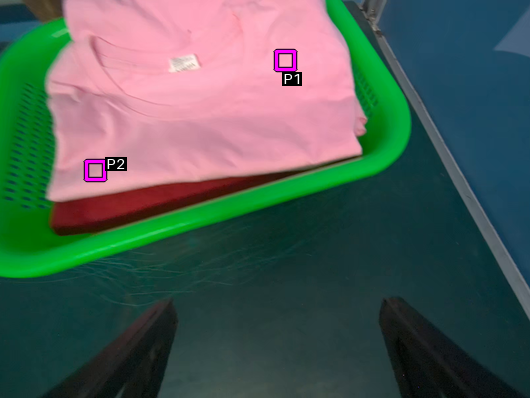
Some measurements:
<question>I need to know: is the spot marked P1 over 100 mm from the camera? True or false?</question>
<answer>true</answer>
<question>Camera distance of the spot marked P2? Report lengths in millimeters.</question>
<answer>218 mm</answer>
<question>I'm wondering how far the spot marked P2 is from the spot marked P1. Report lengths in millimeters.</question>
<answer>222 mm</answer>
